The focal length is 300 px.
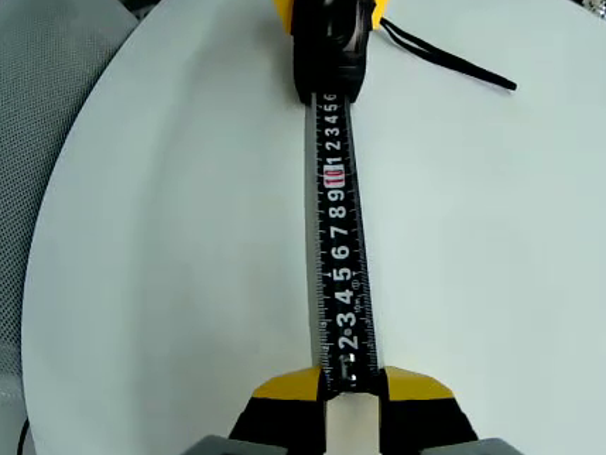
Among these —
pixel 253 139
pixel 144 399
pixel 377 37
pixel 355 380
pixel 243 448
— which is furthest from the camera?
pixel 377 37

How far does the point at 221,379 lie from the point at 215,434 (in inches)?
1.17

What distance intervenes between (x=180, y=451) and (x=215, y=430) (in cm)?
2.8

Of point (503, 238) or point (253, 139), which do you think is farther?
point (253, 139)

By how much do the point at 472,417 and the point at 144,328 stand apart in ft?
0.57

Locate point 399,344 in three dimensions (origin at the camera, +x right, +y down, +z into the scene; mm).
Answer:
(43, 54, 125)

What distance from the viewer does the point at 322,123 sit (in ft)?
0.49

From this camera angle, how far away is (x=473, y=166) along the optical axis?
15.7 cm

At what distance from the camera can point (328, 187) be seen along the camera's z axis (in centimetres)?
13.7

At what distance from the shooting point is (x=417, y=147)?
6.49 inches

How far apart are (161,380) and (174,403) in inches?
0.52

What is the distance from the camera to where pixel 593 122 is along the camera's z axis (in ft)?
0.55

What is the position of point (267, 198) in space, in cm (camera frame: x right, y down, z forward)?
(-1.9, -1.5, 16.0)

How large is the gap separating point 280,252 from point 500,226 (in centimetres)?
12.2

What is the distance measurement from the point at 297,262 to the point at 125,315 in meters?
0.10

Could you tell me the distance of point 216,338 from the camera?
134 mm

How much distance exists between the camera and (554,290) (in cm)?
12.3

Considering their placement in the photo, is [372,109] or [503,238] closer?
[503,238]

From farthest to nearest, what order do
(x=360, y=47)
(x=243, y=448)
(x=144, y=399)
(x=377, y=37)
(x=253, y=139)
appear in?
1. (x=377, y=37)
2. (x=253, y=139)
3. (x=360, y=47)
4. (x=144, y=399)
5. (x=243, y=448)

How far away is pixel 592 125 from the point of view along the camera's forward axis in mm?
167

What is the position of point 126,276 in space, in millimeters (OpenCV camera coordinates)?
(-104, 27, 150)

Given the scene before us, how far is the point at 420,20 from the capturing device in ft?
0.74

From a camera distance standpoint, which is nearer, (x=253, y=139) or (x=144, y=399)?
(x=144, y=399)
